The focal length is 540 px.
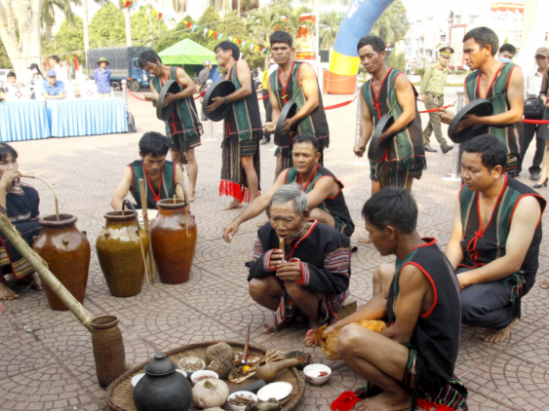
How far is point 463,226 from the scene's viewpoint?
131 inches

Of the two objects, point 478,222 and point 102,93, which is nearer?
point 478,222

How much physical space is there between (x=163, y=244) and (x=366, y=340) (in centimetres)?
205

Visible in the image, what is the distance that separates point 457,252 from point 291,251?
40.7 inches

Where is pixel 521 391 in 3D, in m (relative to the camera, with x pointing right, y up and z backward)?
(1.22, -0.92, -2.62)

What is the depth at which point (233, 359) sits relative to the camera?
111 inches

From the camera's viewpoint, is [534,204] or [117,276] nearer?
[534,204]

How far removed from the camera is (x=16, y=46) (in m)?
18.8

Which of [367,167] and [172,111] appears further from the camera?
[367,167]

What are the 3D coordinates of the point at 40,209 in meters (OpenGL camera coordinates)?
(-2.63, -0.05, -6.12)

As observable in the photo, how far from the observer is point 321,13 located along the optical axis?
6183 cm

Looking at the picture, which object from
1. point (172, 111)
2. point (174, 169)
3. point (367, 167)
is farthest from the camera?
point (367, 167)

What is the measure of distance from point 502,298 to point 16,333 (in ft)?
9.57

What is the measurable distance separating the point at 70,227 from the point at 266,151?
6.97 m

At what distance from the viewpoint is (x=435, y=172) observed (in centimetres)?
835

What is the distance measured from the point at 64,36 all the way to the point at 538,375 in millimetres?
60215

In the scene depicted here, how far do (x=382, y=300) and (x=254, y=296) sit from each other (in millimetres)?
859

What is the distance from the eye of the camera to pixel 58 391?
107 inches

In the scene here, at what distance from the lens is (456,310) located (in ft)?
7.58

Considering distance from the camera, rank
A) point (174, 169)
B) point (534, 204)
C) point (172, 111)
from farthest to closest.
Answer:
point (172, 111) > point (174, 169) > point (534, 204)

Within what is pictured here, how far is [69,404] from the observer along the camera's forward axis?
103 inches

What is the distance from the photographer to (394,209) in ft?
7.49

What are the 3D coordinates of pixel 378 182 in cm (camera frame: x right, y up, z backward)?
(99, 22, -503)
